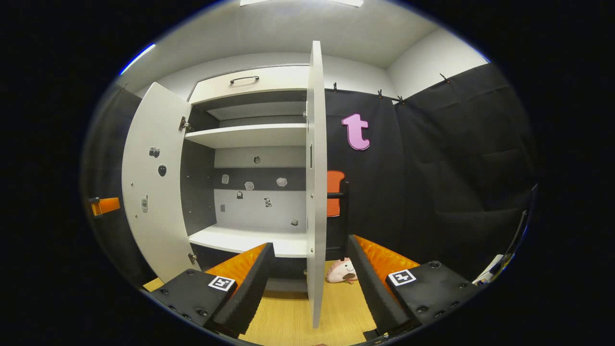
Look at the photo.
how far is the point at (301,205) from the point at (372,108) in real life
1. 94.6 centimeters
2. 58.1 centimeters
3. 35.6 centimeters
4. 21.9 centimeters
1
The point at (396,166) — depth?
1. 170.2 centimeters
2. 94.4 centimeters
2
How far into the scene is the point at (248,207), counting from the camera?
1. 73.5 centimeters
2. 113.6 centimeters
1
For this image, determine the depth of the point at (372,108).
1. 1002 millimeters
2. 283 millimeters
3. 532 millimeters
1
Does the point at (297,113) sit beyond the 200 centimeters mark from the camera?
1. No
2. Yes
1
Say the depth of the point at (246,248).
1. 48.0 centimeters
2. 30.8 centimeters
1
